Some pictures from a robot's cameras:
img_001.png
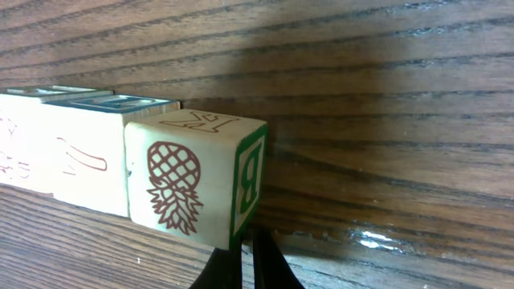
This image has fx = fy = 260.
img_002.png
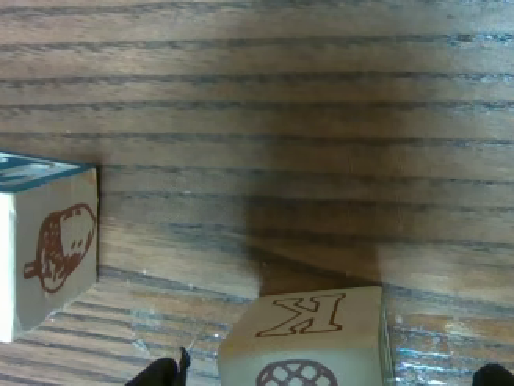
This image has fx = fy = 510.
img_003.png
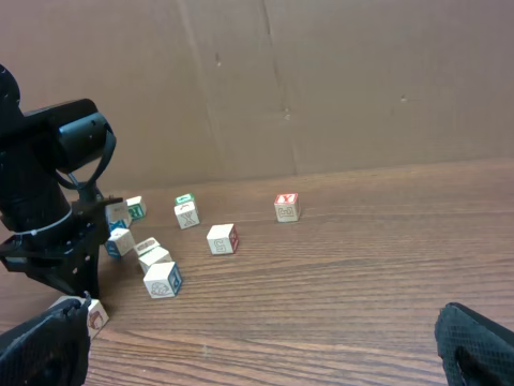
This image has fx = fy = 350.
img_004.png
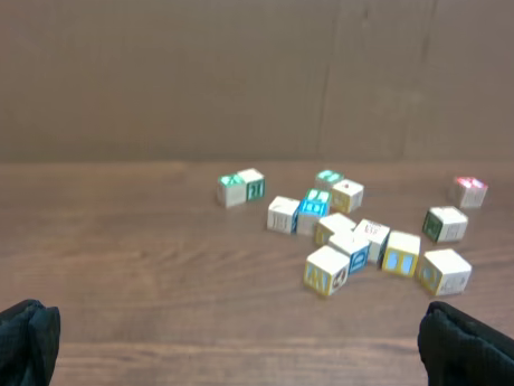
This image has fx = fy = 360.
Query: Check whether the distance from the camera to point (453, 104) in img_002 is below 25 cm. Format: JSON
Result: {"estimate": true}
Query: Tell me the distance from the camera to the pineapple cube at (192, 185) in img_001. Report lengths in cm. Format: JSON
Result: {"estimate_cm": 6.6}
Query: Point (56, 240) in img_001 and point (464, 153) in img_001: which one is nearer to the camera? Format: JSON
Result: {"estimate": "point (464, 153) in img_001"}
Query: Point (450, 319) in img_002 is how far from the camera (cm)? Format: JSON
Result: {"estimate_cm": 11.3}
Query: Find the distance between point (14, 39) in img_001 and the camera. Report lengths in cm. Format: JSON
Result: {"estimate_cm": 10.8}
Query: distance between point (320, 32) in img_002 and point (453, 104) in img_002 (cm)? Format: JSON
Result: {"estimate_cm": 3.2}
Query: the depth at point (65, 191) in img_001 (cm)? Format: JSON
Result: {"estimate_cm": 7.7}
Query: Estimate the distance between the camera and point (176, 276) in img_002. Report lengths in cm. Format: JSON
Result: {"estimate_cm": 12.8}
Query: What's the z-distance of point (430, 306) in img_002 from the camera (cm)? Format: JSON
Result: {"estimate_cm": 11.3}
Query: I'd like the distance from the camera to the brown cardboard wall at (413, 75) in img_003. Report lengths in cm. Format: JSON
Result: {"estimate_cm": 51.6}
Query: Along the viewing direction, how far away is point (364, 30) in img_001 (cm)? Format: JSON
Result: {"estimate_cm": 7.0}
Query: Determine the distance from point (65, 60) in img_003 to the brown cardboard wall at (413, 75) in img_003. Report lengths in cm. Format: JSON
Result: {"estimate_cm": 65.3}
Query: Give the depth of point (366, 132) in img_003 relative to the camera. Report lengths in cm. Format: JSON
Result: {"estimate_cm": 57.7}
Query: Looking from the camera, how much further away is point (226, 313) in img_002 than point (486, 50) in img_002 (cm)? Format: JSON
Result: {"estimate_cm": 2.7}
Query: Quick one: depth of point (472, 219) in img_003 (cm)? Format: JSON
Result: {"estimate_cm": 40.8}
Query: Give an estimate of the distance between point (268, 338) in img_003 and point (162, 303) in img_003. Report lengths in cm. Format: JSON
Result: {"estimate_cm": 14.6}
